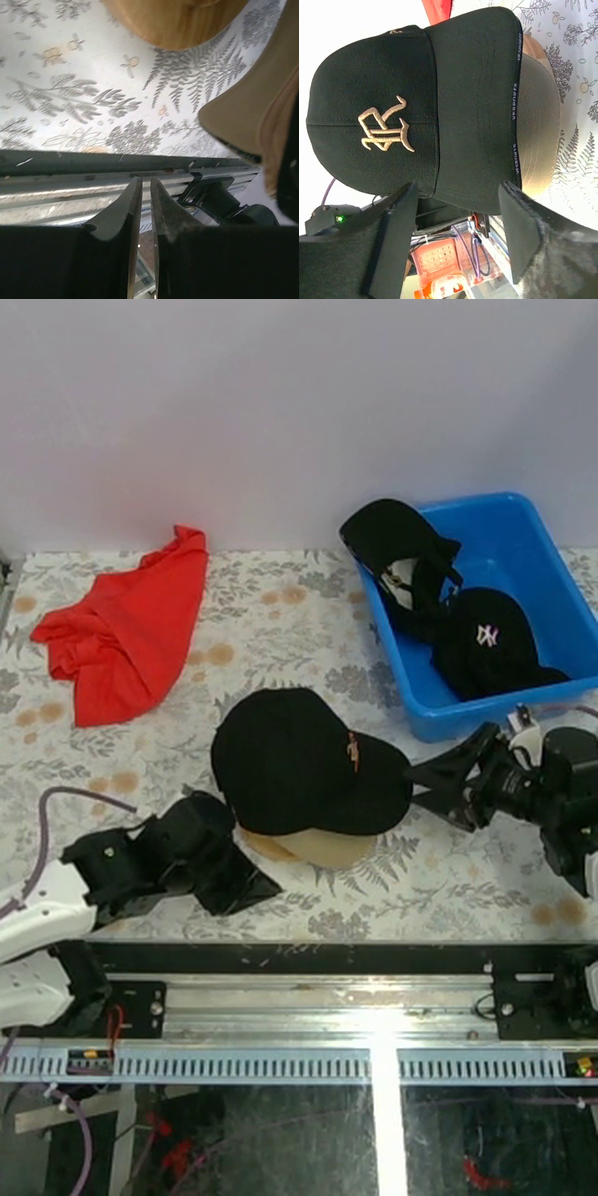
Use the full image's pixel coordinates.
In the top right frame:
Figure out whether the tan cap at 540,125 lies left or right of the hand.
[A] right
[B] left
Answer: A
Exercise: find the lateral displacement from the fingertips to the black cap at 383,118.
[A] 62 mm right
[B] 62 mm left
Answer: B
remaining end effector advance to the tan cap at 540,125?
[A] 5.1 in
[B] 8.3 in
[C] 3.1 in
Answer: C
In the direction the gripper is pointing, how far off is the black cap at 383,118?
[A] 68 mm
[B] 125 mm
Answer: A
